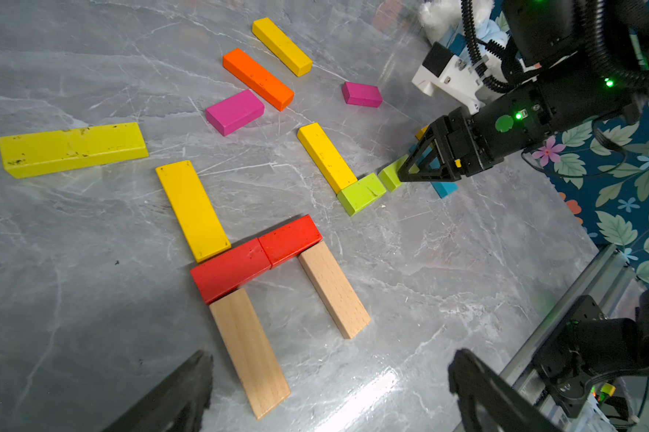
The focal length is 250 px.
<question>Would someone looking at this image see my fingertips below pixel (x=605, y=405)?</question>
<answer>no</answer>
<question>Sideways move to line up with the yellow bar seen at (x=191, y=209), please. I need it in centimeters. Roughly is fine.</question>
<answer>left by 13 cm</answer>
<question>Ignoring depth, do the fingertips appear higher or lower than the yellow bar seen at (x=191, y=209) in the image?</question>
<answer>lower</answer>
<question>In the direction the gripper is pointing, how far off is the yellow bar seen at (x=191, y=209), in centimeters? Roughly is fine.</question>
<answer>14 cm</answer>
